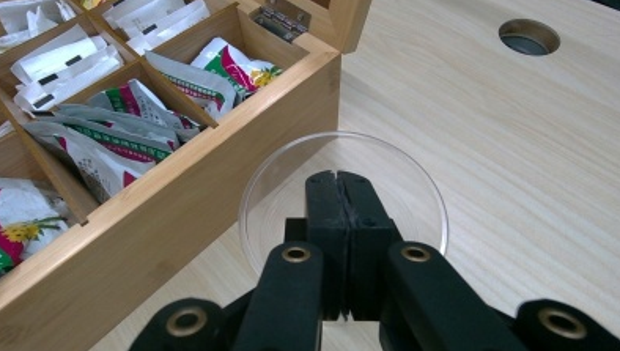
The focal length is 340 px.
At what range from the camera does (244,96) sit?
0.17m

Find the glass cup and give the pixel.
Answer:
[413, 184]

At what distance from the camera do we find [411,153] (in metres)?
0.24

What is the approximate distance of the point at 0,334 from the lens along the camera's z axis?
13.1 cm

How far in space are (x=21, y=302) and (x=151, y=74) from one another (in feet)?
0.40

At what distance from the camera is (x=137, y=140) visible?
16.1 centimetres

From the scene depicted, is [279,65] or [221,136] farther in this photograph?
[279,65]

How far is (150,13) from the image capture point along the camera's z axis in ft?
0.78

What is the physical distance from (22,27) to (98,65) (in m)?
0.09

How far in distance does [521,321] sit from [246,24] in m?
0.21

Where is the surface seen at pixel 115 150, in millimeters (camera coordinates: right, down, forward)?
(-98, -13, 170)

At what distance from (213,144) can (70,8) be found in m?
0.17

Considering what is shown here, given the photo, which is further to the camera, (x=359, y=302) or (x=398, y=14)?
(x=398, y=14)

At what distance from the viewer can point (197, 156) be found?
15.6cm

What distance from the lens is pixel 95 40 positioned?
224 mm

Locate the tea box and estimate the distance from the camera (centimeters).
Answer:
[208, 200], 18.1 centimeters

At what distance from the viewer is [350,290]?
0.275 ft

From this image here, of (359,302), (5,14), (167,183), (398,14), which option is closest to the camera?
(359,302)

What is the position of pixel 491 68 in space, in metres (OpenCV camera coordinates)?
(0.150, -0.088, 0.284)
